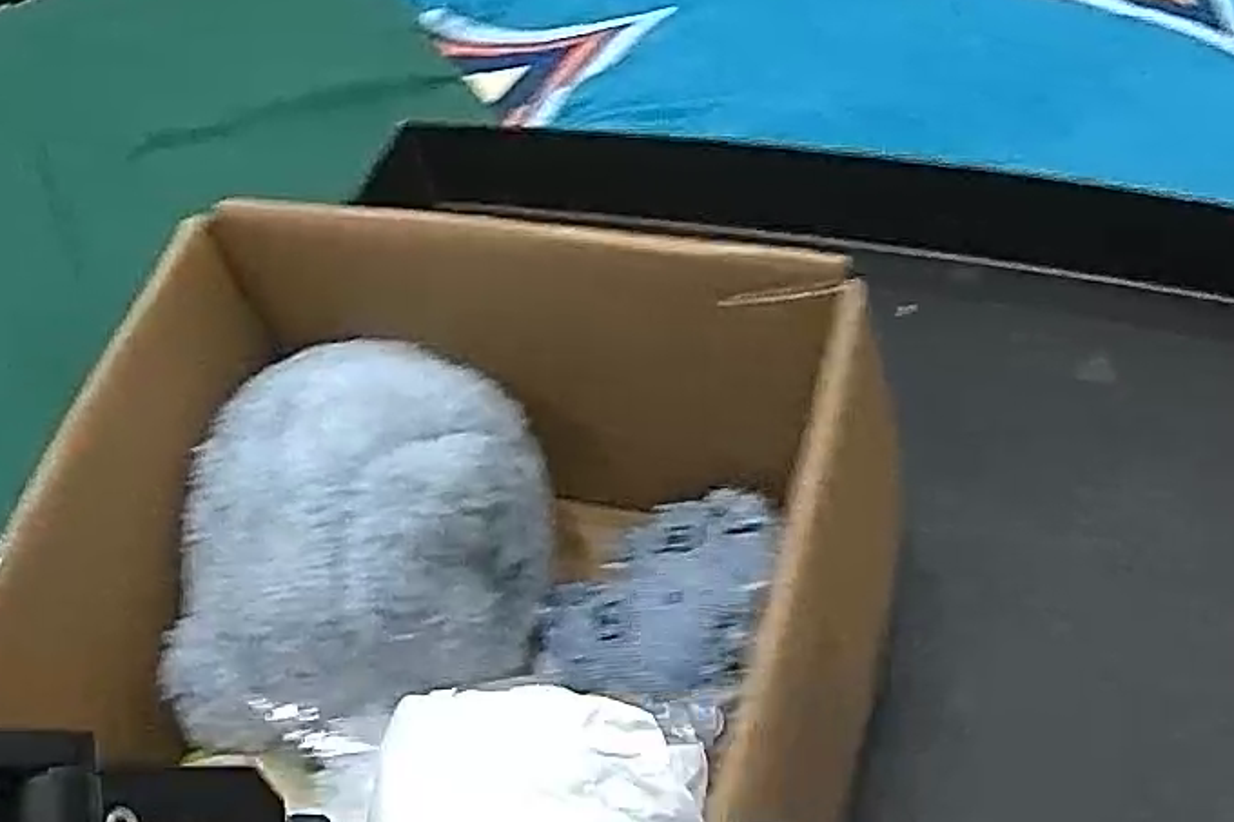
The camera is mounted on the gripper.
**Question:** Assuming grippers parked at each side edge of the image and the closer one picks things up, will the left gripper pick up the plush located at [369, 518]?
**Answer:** Yes

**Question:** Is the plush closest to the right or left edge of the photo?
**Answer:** Left

